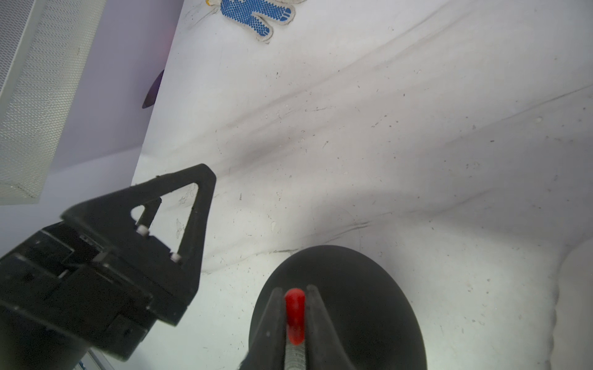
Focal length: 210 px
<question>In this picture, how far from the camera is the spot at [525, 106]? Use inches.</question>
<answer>7</answer>
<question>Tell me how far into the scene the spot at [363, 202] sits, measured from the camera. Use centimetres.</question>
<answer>22</answer>
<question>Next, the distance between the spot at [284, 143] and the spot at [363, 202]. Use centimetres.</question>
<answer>12</answer>
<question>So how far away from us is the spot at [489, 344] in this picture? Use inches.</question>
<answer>6</answer>
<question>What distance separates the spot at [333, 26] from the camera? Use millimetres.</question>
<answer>275</answer>
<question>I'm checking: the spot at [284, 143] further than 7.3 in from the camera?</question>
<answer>yes</answer>
